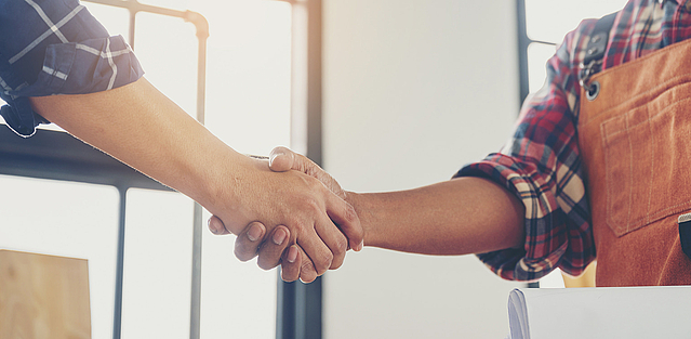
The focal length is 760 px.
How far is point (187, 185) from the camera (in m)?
0.865
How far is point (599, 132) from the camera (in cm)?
92.3
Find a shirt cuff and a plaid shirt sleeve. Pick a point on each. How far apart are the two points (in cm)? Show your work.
Shirt cuff: at (536, 224), depth ≈ 92.3 cm
Plaid shirt sleeve: at (545, 174), depth ≈ 95.2 cm
Gap across the image ≈ 6.3 cm
Depth gap = 95.2 - 92.3 = 2.9 cm
Total distance = √(gap across the image² + depth gap²) = √(6.3² + 2.9²) = 6.9 cm
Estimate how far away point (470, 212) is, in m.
0.963
